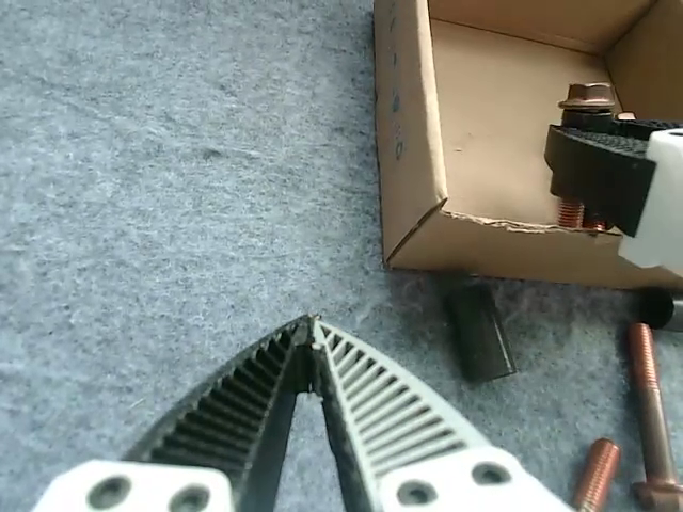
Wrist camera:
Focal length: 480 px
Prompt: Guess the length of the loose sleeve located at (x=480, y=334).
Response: 3.7cm

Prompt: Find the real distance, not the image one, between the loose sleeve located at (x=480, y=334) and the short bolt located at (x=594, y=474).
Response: 6.4cm

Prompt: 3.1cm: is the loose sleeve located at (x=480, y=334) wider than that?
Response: no

